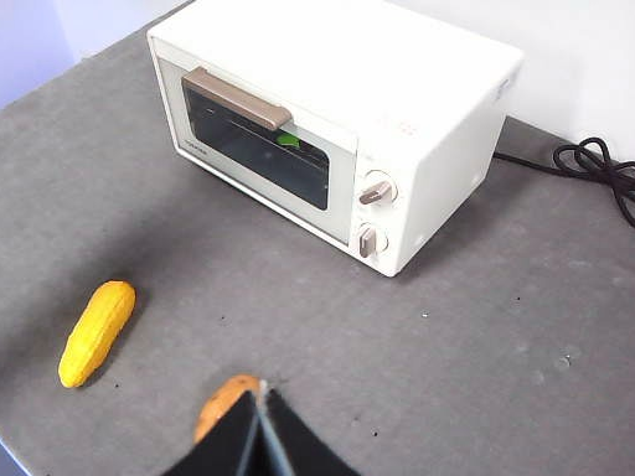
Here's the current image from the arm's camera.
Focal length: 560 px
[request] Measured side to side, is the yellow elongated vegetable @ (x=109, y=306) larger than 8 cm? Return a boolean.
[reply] False
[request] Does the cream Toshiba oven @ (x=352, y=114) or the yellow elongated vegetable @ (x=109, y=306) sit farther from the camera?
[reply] The yellow elongated vegetable
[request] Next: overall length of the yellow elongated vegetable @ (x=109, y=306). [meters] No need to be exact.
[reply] 0.13 m
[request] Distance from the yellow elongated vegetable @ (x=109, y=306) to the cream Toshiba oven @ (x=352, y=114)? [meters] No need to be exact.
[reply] 0.33 m
